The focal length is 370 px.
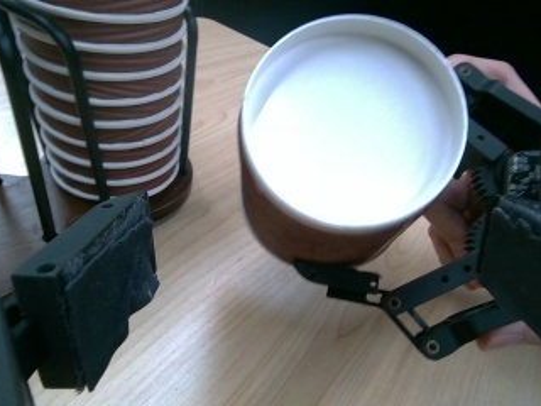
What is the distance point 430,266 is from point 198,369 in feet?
0.60

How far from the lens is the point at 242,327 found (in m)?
0.21

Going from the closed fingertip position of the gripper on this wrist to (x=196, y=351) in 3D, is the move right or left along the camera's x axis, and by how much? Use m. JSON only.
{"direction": "left", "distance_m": 0.051}

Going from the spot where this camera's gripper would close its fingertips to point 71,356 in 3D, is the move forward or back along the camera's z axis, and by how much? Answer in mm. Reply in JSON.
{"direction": "back", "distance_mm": 45}

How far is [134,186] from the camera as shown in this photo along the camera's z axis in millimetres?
239

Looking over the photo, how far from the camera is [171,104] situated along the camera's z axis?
225mm

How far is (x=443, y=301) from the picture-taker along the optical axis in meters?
0.25

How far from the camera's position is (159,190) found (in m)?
0.25

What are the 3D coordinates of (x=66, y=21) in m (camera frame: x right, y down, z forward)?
(-0.092, -0.082, 0.166)

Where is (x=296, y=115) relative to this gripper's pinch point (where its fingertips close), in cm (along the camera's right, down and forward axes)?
(-0.4, -3.4, -0.2)

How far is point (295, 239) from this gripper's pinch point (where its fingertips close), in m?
0.02

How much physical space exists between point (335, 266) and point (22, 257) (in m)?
0.17

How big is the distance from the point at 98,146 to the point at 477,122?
19.9cm

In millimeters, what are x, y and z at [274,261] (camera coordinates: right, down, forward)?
(3, 40, 251)

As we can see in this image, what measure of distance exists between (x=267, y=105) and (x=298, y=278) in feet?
0.51

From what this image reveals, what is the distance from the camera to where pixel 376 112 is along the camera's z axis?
4.37 inches

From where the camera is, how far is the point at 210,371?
0.19 m

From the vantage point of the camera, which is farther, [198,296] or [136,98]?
[198,296]

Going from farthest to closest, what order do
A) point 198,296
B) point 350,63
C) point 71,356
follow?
point 198,296, point 350,63, point 71,356

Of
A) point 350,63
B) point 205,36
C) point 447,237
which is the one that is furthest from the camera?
point 205,36

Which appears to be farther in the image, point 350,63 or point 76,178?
point 76,178

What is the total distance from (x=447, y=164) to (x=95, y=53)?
0.17m

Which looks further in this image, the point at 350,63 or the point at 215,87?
the point at 215,87

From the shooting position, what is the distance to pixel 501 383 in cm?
21.1

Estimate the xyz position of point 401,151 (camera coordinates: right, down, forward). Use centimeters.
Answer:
(3.9, -1.5, 10.8)

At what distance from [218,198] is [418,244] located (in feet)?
0.53

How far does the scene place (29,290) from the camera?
0.06 meters
